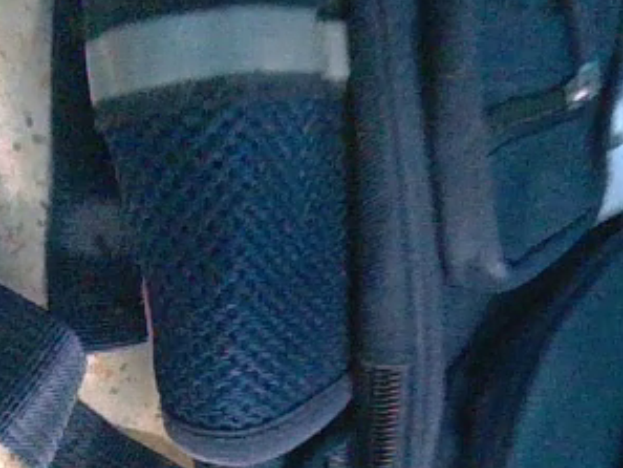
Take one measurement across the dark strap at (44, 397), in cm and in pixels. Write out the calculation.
Actual size: about 2.3 cm
Endpoints: (8, 450), (80, 347)
Size in pixels = sqrt((80 - 8)^2 + (450 - 347)^2) = 126 px
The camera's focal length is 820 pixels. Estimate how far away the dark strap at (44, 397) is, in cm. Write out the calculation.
Distance = focal length * actual size / size in pixels = 820 * 2.3 / 126 = 15.0 cm
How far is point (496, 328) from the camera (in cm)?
21.9
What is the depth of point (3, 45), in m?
0.168
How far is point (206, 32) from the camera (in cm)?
13.6
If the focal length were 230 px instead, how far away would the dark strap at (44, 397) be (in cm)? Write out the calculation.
Distance = focal length * actual size / size in pixels = 230 * 2.3 / 126 = 4.2 cm
